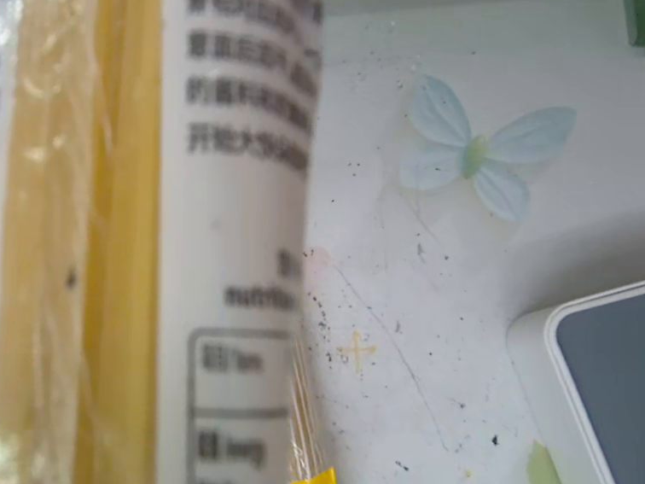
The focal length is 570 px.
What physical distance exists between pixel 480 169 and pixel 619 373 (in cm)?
14.8

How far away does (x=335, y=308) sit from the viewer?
1.460ft

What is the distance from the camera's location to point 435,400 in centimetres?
44.0

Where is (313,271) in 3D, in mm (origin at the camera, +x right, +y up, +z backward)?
(-11, -21, -449)

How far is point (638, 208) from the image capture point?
0.476 m

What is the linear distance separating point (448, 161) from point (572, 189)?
77 millimetres

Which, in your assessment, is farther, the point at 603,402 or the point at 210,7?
the point at 603,402

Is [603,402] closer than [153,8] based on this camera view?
No

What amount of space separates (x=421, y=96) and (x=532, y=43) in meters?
0.081

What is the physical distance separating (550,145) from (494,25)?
93mm

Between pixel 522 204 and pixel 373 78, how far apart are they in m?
0.132

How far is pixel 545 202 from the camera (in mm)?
473

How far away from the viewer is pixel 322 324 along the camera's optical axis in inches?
17.41

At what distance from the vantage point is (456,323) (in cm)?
45.2

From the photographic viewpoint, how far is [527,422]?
0.444 meters

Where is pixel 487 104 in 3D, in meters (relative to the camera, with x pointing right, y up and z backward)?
(0.107, 0.093, -0.484)

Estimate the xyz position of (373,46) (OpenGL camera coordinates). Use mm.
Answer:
(32, 142, -488)

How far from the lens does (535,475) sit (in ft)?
1.437

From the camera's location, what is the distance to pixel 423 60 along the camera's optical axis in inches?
19.20

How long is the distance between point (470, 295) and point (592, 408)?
95mm
